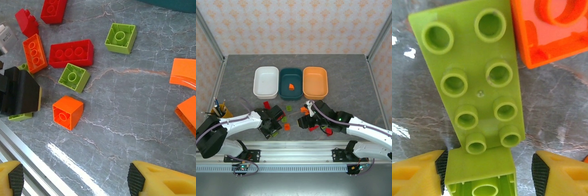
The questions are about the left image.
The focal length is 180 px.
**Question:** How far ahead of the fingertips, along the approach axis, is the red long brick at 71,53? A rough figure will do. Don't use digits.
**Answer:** Twenty centimetres

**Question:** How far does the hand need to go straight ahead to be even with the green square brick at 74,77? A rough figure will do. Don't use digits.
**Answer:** Seventeen centimetres

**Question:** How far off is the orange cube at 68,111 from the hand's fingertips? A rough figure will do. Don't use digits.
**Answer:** Thirteen centimetres

